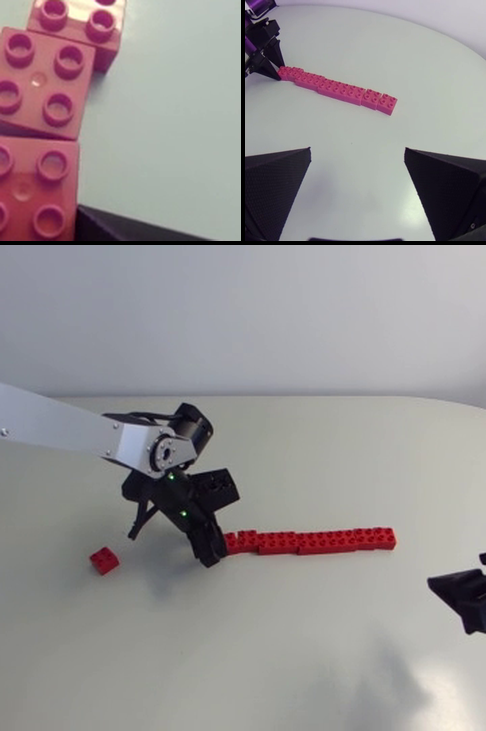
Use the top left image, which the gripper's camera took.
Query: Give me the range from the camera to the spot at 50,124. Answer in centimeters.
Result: 9.7 cm
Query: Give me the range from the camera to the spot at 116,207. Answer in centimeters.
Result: 12.1 cm
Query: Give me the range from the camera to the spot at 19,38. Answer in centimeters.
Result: 10.0 cm
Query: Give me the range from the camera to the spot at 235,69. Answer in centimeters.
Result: 14.9 cm
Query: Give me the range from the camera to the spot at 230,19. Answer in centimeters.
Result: 15.6 cm
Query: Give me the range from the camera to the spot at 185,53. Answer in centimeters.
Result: 14.4 cm
